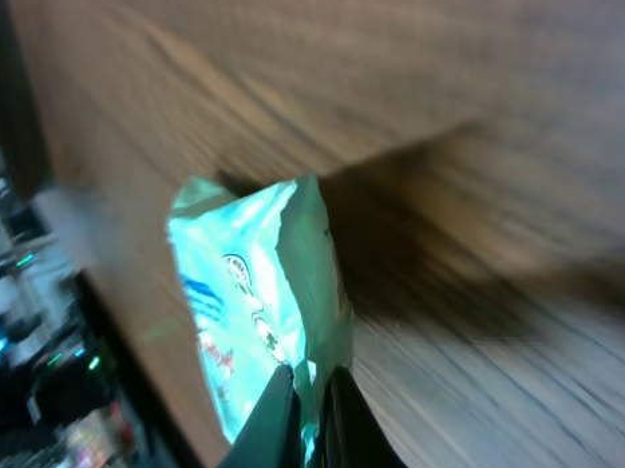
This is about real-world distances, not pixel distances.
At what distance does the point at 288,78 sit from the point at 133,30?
120 millimetres

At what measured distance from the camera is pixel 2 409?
1.298 feet

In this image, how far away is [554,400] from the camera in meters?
0.098

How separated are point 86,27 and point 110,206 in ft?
0.455

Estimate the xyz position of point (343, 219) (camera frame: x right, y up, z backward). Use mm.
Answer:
(9, 4, -134)

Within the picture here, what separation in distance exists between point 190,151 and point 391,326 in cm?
12.5

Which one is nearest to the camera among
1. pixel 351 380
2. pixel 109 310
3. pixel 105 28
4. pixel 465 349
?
pixel 351 380

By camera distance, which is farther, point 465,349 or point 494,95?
point 465,349

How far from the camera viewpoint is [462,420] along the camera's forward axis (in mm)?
122

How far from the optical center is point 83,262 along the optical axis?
1.718 feet

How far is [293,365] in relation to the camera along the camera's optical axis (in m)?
0.086

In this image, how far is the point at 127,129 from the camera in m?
0.257

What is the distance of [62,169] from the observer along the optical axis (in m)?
0.449

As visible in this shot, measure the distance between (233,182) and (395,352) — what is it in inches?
3.68

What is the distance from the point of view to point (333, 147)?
0.127 meters

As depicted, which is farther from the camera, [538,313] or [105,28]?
[105,28]

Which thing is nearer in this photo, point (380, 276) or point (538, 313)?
point (538, 313)

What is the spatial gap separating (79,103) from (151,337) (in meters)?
0.199

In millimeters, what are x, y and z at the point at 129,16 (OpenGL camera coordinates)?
(-89, 105, -207)

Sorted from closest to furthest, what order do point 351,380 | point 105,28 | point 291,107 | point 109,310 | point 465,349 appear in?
point 351,380 < point 465,349 < point 291,107 < point 105,28 < point 109,310

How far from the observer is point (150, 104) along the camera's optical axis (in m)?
0.221

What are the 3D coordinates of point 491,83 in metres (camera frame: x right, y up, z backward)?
(0.036, 0.030, -0.086)

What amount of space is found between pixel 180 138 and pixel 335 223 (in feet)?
0.348
